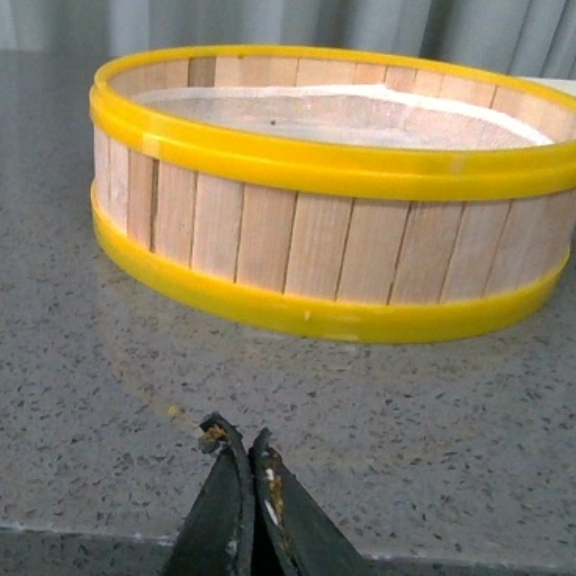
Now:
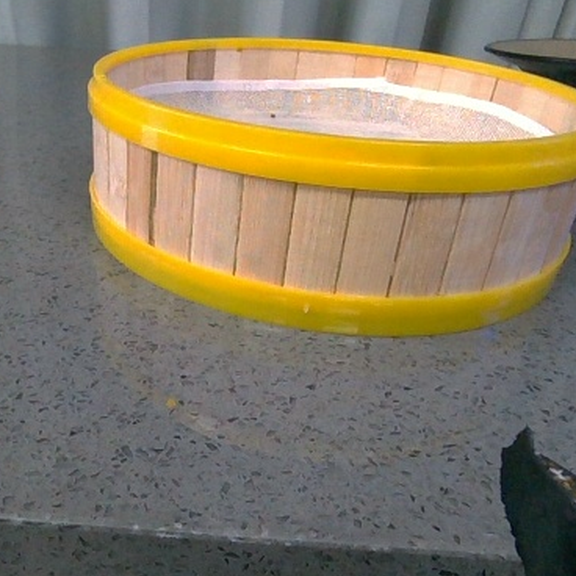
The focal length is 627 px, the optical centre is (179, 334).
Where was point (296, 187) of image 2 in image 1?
[297, 194]
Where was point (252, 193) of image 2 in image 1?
[253, 201]
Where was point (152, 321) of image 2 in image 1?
[153, 328]
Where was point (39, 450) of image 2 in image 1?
[41, 457]
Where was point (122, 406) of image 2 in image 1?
[124, 413]
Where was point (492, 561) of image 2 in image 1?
[493, 569]
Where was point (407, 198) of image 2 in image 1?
[408, 206]
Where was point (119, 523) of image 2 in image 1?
[121, 531]
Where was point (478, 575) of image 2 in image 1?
out of view
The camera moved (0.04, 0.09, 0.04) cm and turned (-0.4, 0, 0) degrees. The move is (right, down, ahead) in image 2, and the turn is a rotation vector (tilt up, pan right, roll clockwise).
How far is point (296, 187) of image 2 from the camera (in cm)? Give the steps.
In image 1: (297, 194)
Lens distortion: small
With the camera's turn undone = (297, 194) rotated by (0.4, 0, 0) degrees = (297, 189)
Disparity in y = 189 - 187 = 2 px, too small to triangulate
Depth by eye ≈ 19.7 cm
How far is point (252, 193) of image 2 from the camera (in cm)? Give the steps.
In image 1: (253, 201)
Lens distortion: small
With the camera's turn undone = (253, 201) rotated by (0.4, 0, 0) degrees = (253, 196)
Disparity in y = 196 - 193 = 3 px, too small to triangulate
Depth by eye ≈ 20.3 cm
